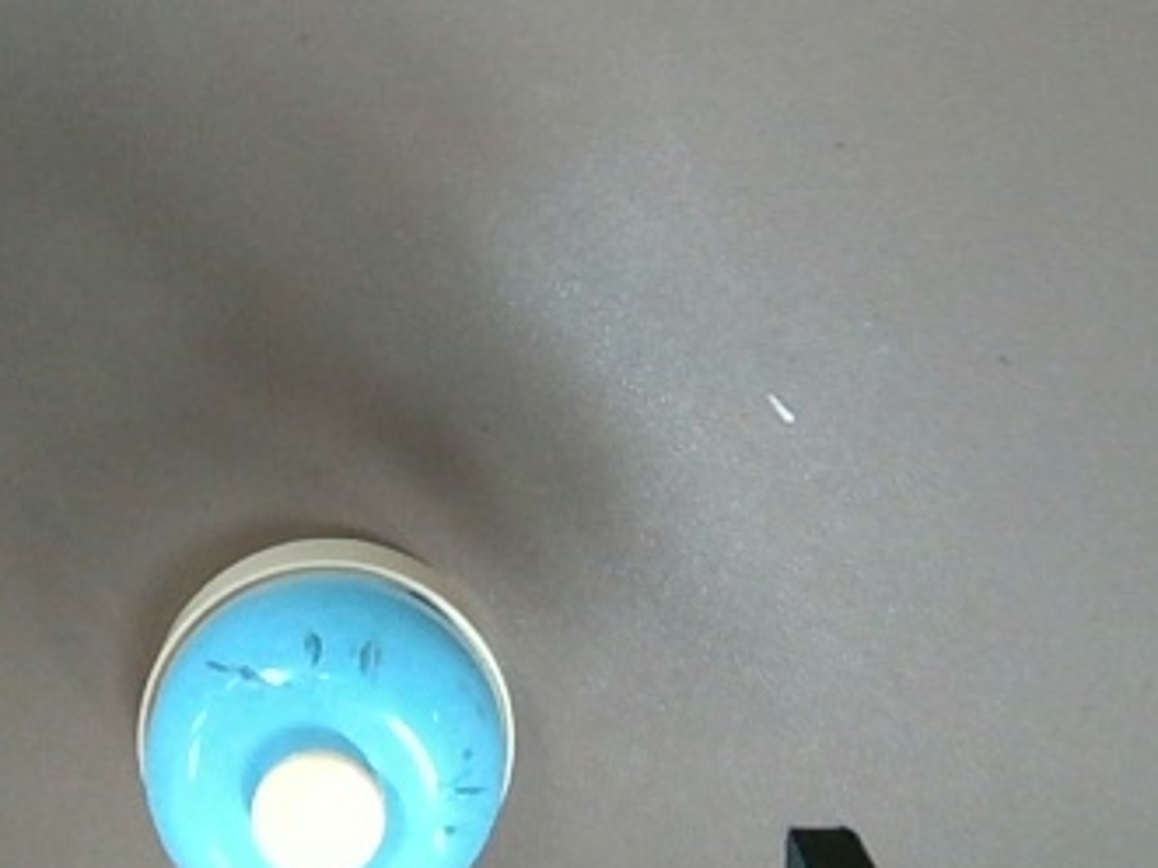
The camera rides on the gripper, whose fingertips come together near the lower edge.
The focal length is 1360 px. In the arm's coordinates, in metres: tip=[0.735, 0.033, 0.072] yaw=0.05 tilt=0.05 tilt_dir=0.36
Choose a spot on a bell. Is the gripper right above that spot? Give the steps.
Bell: pixel (327, 743)
Going straight down, the gripper lands at: (390, 734)
Error right in the image ≈ -0.009 m
Error up in the image ≈ -0.001 m
Image right, in the arm's axes = (cos(yaw), sin(yaw)) = (cos(0.05), sin(0.05)) = (0.999, 0.050)
Image up, in the arm's axes = (-sin(yaw), cos(yaw)) = (-0.050, 0.999)
Move = error right × image right + error up × image up = -0.009 × (0.999, 0.050) + (-0.001) × (-0.050, 0.999) = (-0.009, -0.001) m
Goal = tip + move = (0.735, 0.033) + (-0.009, -0.001) = (0.726, 0.032) m
Length of the move = √((-0.009)² + (-0.001)²) = 0.009 m
Lined up (within 0.02 m)? 0.009 < 0.02, so yes
